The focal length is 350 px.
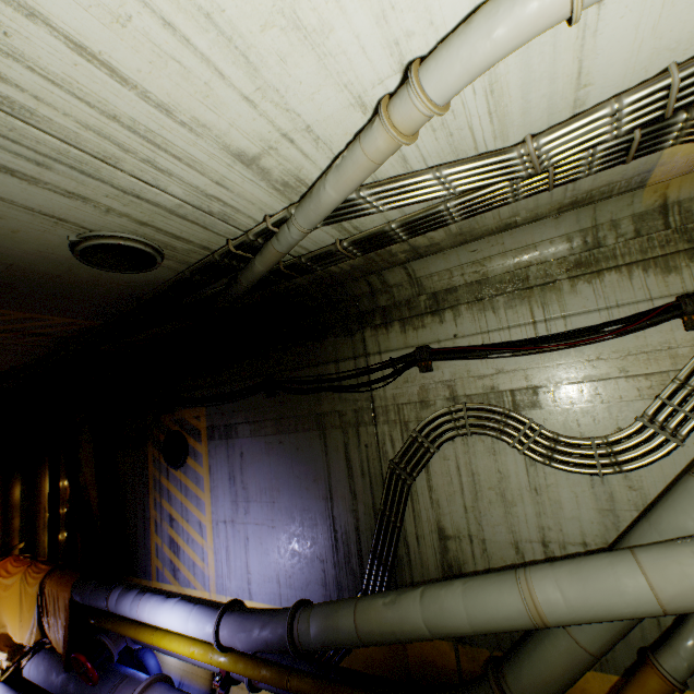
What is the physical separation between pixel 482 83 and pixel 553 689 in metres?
5.46

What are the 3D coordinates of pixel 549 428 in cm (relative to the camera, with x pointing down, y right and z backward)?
(102, 253, -438)

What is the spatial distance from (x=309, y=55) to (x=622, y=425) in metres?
4.70

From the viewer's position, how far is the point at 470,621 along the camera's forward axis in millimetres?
3520

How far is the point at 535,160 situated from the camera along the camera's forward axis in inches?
112

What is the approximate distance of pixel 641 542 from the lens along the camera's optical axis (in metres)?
3.37

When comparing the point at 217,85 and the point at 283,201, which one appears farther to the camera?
the point at 283,201

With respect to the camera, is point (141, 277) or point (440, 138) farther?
point (141, 277)

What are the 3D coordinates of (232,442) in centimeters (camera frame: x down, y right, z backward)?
(191, -228, -697)

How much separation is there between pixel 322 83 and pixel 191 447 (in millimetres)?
7369

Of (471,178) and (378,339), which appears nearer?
(471,178)

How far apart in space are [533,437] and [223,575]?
6284mm

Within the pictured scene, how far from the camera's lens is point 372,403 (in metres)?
5.57

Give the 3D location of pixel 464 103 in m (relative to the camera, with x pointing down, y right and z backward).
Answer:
(-1.66, 0.80, -2.38)

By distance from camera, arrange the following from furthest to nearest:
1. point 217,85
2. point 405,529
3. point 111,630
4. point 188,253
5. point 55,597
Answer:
point 55,597 > point 111,630 > point 405,529 > point 188,253 > point 217,85

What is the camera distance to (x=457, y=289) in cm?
507

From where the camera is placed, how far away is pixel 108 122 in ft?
7.14

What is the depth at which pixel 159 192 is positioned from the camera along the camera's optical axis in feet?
9.45

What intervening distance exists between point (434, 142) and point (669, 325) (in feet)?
11.2

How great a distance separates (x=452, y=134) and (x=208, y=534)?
310 inches

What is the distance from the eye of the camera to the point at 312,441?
606 cm

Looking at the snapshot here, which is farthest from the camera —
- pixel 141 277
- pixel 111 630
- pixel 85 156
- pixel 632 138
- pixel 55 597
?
pixel 55 597

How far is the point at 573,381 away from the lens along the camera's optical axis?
4.29 metres
